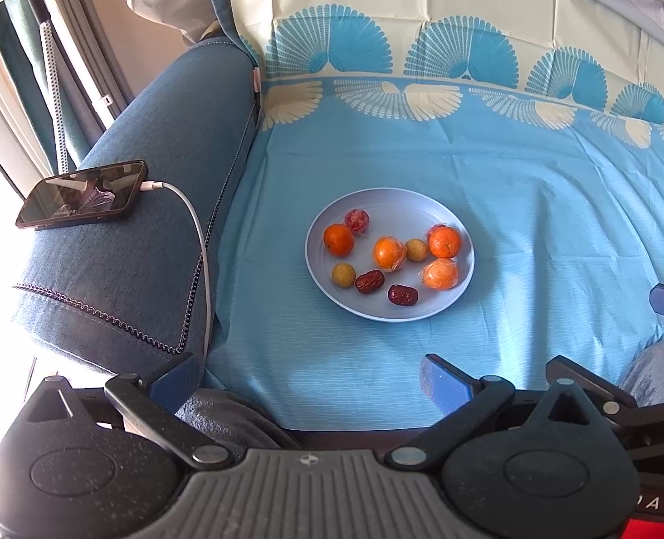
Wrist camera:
depth reading for the point at (119, 158) = 0.306 metres.
depth diff the blue cloth near (525, 225) - the phone near (82, 194) = 0.144 metres.
estimated depth of the wrapped red fruit near (357, 220) = 0.398 metres.
